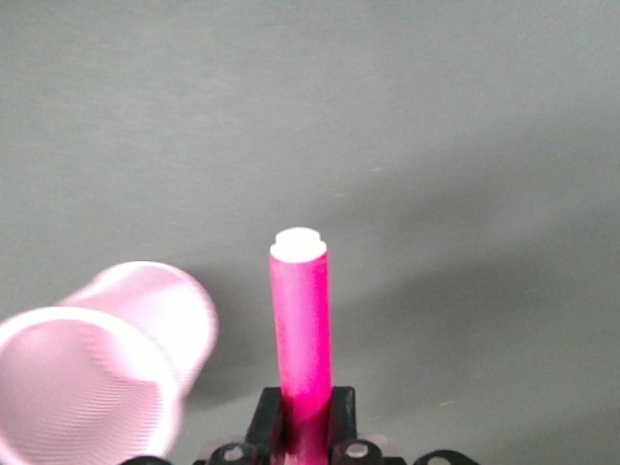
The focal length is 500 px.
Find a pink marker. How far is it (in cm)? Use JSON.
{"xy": [298, 252], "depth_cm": 12.8}
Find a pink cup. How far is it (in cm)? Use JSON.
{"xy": [77, 385], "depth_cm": 28.0}
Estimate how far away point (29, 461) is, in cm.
22.9
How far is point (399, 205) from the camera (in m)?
0.298
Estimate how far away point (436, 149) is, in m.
0.291
